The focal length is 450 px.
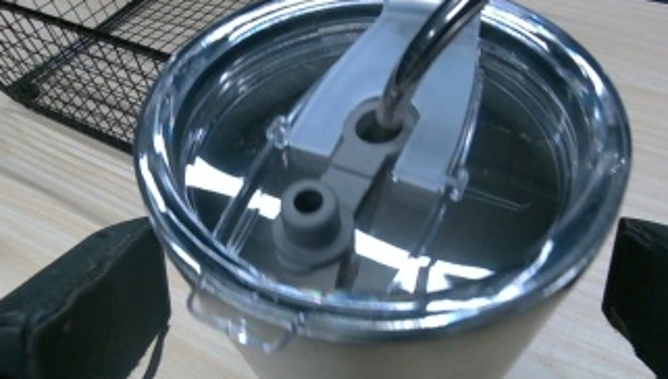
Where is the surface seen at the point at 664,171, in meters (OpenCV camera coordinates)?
(0.202, -0.011, 0.269)

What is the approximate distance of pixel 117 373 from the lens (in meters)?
0.069

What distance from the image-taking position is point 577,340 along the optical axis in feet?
0.691

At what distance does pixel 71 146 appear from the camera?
32.2 cm

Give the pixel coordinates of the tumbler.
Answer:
(377, 221)

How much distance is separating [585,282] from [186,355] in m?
0.206

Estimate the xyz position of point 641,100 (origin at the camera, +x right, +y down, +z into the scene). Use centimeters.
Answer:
(21.4, -6.1, 30.8)

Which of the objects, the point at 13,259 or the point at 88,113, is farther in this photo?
the point at 88,113

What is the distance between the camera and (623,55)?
34.0 cm

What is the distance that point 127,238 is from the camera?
0.075 metres

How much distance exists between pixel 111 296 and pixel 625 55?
39.1 cm

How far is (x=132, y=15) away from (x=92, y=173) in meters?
0.193

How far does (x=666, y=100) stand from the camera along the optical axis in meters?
0.307

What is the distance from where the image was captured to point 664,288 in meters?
0.071

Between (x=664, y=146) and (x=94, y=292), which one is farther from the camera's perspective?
(x=664, y=146)

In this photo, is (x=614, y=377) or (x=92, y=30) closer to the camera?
(x=614, y=377)

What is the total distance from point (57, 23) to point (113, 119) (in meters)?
0.105

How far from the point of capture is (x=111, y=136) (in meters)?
0.318
